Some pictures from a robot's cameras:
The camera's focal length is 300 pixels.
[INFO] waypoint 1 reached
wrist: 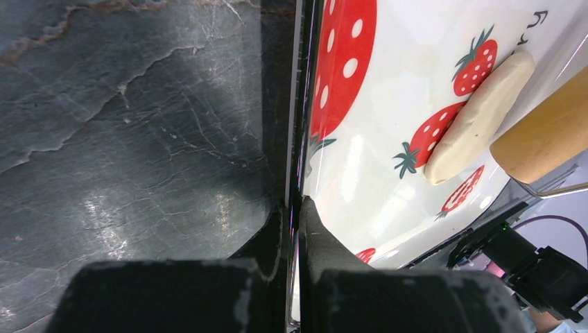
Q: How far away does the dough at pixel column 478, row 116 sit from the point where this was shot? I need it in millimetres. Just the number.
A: 186
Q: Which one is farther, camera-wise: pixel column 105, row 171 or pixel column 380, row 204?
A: pixel column 380, row 204
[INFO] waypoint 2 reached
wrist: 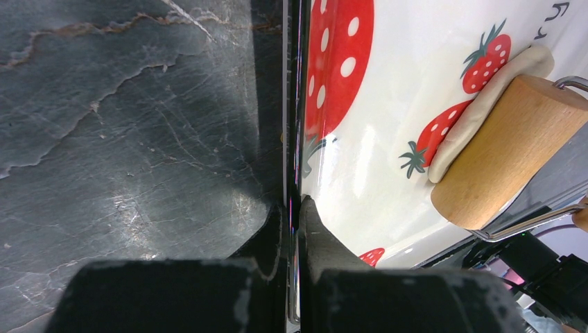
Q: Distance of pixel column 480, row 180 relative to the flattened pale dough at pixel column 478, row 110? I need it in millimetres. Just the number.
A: 43
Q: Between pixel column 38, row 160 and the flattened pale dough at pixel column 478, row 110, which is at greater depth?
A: flattened pale dough at pixel column 478, row 110
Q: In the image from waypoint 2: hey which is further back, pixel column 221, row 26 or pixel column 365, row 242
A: pixel column 365, row 242
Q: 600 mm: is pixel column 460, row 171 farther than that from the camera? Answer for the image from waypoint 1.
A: No.
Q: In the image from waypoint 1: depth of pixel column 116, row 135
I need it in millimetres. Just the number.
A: 89
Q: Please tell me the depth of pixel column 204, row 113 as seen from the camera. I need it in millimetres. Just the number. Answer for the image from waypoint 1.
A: 100
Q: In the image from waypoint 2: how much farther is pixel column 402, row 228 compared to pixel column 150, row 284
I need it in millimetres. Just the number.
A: 219
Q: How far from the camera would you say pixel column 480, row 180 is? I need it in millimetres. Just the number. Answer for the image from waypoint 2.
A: 183
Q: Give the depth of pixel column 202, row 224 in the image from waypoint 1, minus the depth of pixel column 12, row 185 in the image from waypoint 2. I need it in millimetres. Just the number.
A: 45
